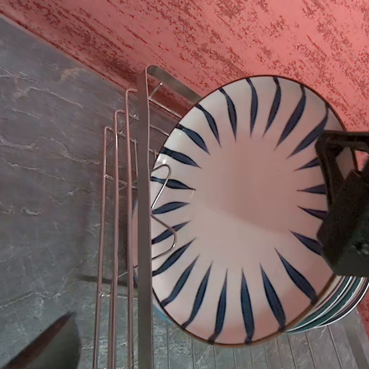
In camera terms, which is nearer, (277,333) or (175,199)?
(277,333)

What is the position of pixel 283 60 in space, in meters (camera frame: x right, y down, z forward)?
(0.157, -0.182, 0.501)

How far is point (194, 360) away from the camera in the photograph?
0.377m

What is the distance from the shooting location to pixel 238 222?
0.298 metres

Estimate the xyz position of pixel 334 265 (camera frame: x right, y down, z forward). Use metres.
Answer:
(0.073, 0.037, 0.160)

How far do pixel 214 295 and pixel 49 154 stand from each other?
209 millimetres

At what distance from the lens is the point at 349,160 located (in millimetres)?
218

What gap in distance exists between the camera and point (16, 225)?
315mm

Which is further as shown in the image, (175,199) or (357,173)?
(175,199)

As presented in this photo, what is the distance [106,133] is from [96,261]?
0.151 metres

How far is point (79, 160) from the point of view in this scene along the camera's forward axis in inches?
15.29

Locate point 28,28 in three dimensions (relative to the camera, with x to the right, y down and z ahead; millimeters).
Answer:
(-190, -185, 450)

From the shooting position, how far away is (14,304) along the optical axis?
0.290 m

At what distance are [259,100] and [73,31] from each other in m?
0.281

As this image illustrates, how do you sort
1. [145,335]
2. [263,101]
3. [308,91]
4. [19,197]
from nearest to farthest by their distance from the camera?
[145,335]
[308,91]
[263,101]
[19,197]

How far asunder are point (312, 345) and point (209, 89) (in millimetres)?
412

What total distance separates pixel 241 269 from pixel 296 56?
35.4 cm

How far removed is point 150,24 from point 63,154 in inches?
7.72

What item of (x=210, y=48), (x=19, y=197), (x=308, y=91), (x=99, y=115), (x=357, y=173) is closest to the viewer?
(x=357, y=173)

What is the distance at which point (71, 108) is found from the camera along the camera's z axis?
415 mm

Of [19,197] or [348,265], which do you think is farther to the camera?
[19,197]

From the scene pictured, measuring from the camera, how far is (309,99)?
0.268 metres

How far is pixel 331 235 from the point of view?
0.165 m
